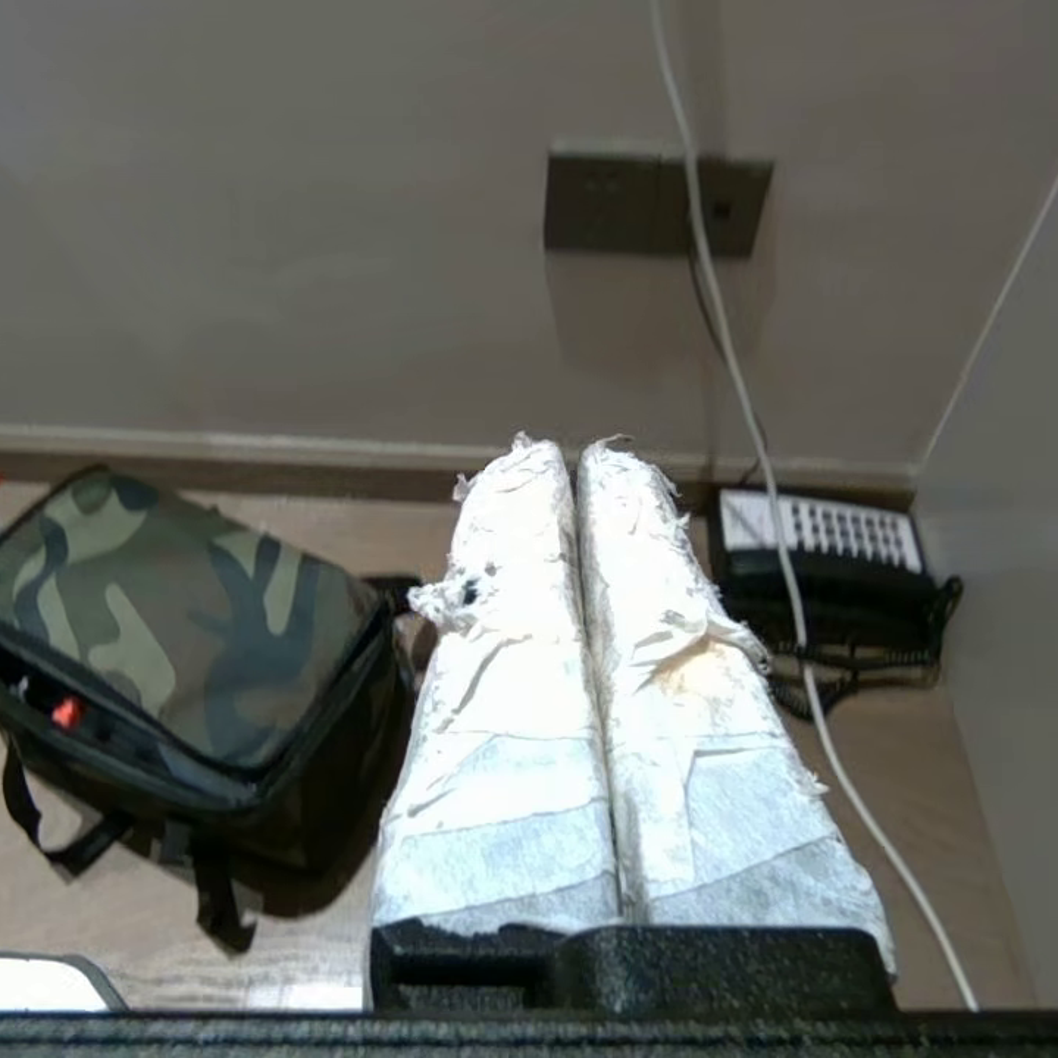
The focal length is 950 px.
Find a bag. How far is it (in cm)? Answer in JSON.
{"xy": [187, 670], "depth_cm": 71.1}
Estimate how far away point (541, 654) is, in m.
0.08
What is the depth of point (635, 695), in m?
0.08
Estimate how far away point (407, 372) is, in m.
0.93
